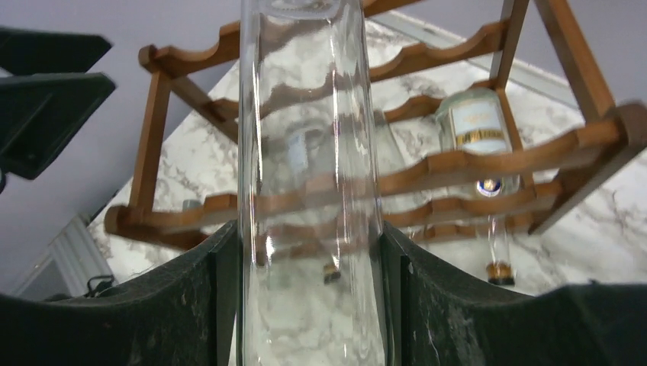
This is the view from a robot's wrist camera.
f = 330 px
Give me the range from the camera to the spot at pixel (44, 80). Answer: The z-distance from the camera to the spot at pixel (44, 80) is 8.1 inches.
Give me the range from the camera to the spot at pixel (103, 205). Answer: The z-distance from the camera to the spot at pixel (103, 205) is 28.6 inches.
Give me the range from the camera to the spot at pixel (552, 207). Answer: The z-distance from the camera to the spot at pixel (552, 207) is 13.0 inches.
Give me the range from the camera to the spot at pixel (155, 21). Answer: The z-distance from the camera to the spot at pixel (155, 21) is 24.0 inches.
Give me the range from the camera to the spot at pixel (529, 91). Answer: The z-distance from the camera to the spot at pixel (529, 91) is 19.8 inches.
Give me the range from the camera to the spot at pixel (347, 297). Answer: The z-distance from the camera to the spot at pixel (347, 297) is 4.3 inches.
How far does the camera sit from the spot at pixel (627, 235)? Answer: From the look of it, the spot at pixel (627, 235) is 15.7 inches from the camera.
